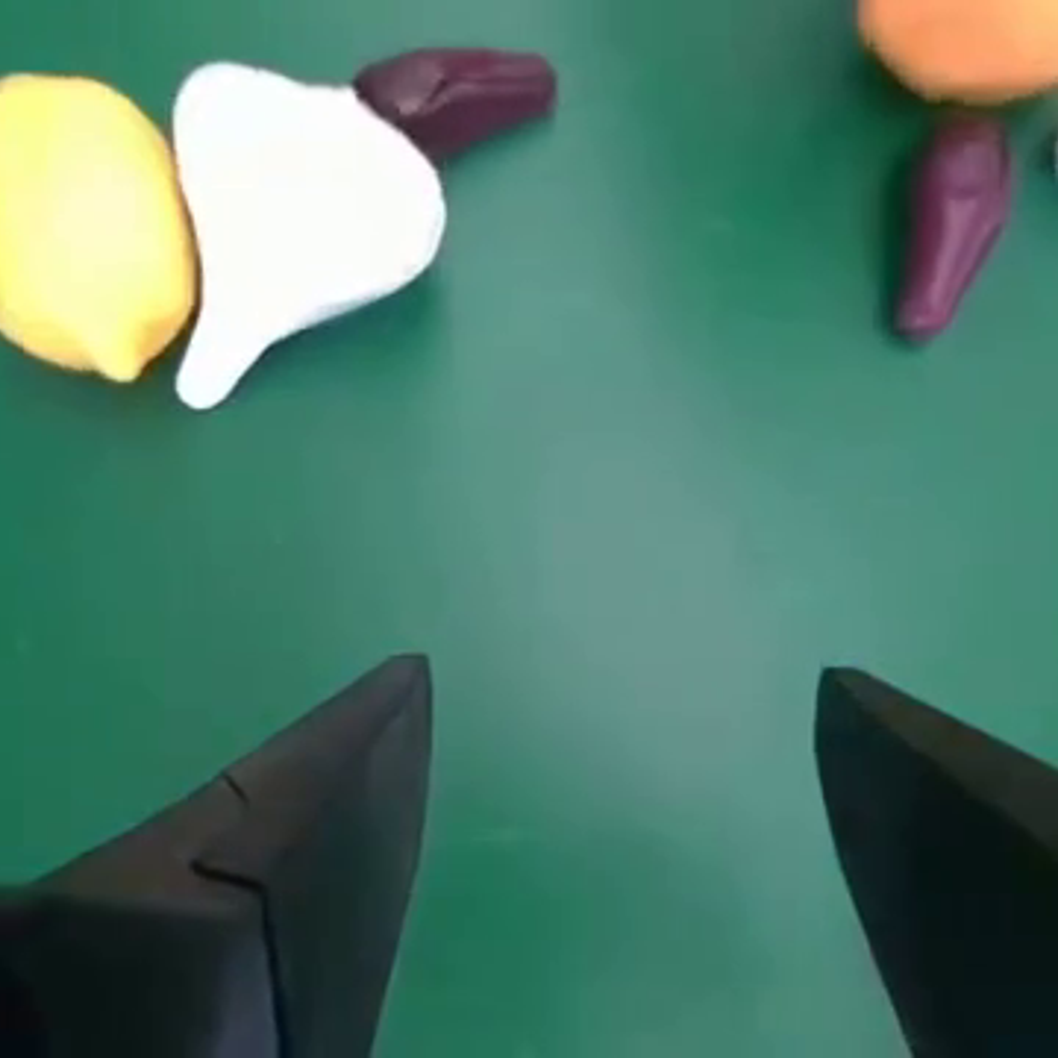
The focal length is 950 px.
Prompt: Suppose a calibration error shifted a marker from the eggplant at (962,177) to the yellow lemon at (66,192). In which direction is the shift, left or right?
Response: left

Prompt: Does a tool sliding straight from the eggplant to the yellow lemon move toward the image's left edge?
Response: yes

